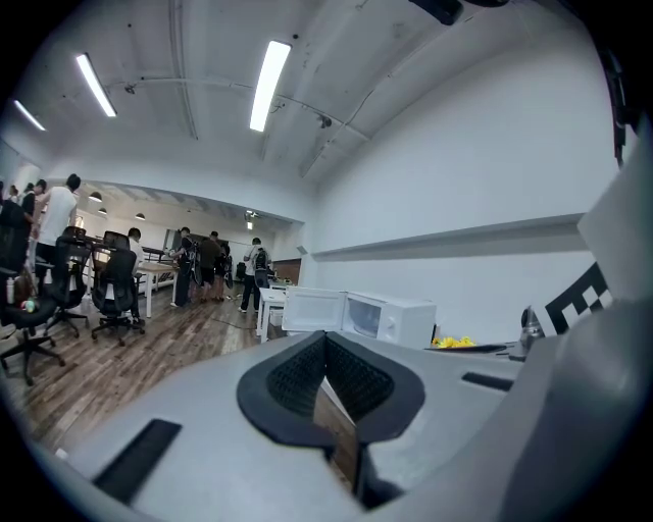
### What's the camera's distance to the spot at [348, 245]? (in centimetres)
I'd estimate 201.3 cm.

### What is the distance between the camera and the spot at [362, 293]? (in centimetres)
About 86.7 cm from the camera.

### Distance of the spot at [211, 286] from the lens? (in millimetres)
Around 3410 mm.

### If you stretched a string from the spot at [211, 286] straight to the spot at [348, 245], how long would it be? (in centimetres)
approx 365.4 cm

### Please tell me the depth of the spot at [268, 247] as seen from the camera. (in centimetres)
The camera is 505.9 cm from the spot at [268, 247].

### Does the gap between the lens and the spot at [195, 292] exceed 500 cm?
No.

